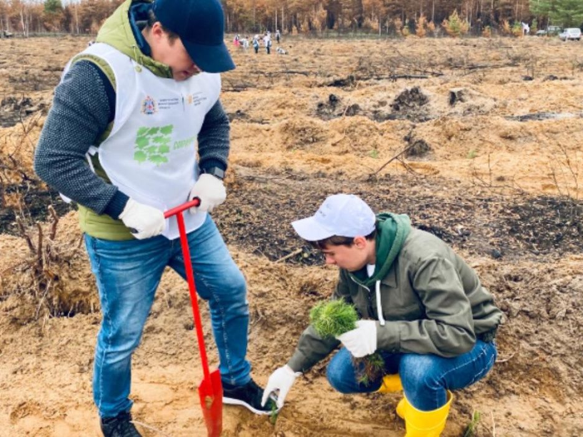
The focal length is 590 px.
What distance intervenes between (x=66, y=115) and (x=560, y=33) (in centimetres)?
3697

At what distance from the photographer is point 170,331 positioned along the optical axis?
3383mm

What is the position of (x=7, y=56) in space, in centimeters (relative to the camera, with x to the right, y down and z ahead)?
(-1113, -634, 2317)

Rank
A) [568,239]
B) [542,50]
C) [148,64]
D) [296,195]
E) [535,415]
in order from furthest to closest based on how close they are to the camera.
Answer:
1. [542,50]
2. [296,195]
3. [568,239]
4. [535,415]
5. [148,64]

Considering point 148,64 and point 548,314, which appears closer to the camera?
point 148,64

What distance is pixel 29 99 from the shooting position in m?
11.2

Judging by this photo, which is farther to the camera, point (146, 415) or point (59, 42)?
point (59, 42)

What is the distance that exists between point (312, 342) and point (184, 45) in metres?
1.27

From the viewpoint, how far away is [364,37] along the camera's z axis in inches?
1340

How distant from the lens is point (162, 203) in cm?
218

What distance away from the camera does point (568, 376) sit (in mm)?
2860

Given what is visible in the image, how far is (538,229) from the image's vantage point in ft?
13.5

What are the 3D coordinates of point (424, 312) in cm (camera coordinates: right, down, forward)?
(51, 37, 225)

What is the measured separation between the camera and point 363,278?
2278 mm

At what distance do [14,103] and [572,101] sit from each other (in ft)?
32.2

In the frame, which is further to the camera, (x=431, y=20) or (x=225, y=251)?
(x=431, y=20)

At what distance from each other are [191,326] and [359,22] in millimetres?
44753

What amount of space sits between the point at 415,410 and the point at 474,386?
0.74 metres

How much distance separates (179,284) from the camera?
11.9ft

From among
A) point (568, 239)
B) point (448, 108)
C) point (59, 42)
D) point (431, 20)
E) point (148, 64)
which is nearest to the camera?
point (148, 64)

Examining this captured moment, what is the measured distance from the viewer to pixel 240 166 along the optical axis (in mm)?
6287

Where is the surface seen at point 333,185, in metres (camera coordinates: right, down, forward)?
(0.39, -0.30, 5.35)

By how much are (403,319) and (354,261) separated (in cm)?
32
